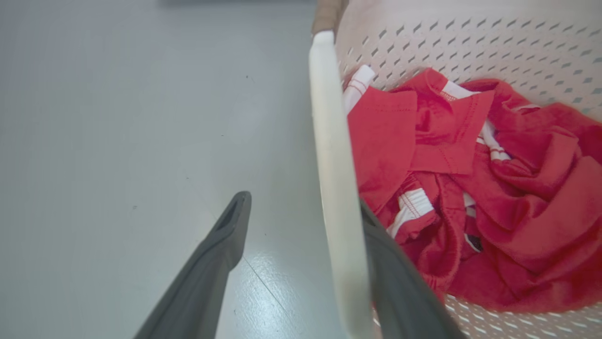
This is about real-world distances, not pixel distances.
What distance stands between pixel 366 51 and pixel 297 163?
103 mm

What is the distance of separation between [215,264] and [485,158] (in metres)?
0.231

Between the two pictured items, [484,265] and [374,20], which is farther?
[484,265]

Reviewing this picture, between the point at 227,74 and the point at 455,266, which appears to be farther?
the point at 227,74

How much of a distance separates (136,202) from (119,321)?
3.49 inches

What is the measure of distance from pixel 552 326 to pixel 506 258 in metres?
0.051

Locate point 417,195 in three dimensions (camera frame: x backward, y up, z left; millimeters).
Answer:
(-176, -10, -87)

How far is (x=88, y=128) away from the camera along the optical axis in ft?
0.631

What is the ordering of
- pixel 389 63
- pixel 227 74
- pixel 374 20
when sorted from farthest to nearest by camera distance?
1. pixel 227 74
2. pixel 389 63
3. pixel 374 20

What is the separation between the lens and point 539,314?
0.158m

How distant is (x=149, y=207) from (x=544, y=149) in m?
0.315

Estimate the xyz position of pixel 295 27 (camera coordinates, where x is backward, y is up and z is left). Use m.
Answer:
(-0.242, 0.161, 0.007)

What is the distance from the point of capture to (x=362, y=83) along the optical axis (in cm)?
16.3

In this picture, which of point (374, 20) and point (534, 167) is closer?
point (374, 20)

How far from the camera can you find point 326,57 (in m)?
0.077

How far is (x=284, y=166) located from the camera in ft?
0.692

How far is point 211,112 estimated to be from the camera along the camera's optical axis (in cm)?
21.0

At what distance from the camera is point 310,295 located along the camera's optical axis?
192mm

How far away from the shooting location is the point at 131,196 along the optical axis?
0.185 meters

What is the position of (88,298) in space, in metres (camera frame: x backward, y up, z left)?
(-0.168, -0.087, 0.159)

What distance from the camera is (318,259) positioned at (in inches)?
7.79

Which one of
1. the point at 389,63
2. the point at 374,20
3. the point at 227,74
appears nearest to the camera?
the point at 374,20

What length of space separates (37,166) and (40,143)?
0.066ft
